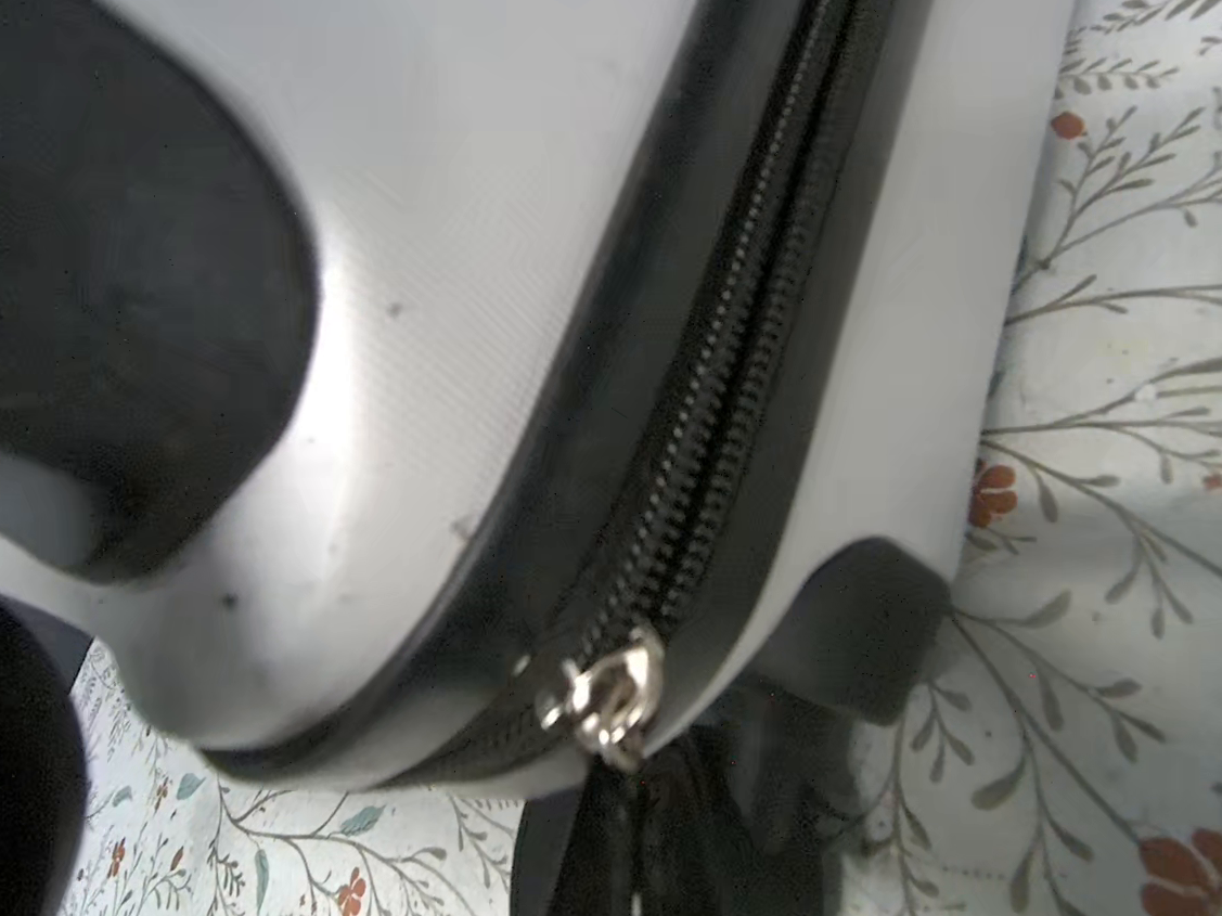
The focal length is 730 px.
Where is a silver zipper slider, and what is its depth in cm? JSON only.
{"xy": [611, 695], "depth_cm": 8.5}
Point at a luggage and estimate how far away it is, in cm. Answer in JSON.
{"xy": [329, 180], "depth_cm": 5.9}
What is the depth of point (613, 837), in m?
0.077
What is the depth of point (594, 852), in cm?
7.4
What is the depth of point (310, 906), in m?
0.272
